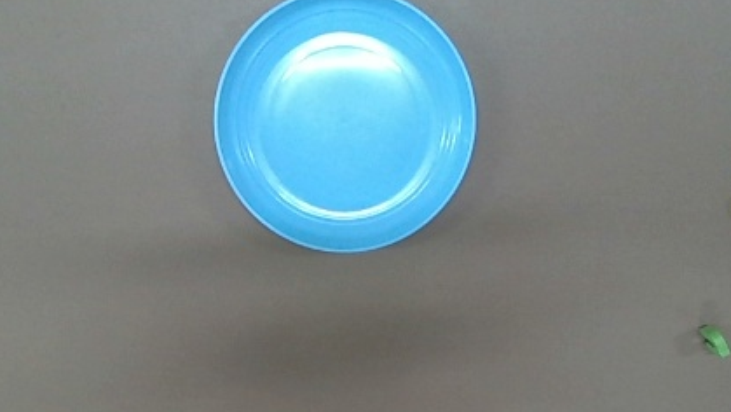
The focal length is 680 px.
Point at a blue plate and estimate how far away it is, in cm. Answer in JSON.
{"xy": [346, 102], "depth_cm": 52.4}
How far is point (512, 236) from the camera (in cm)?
55.4
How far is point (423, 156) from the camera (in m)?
0.53
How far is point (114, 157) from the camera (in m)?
0.54
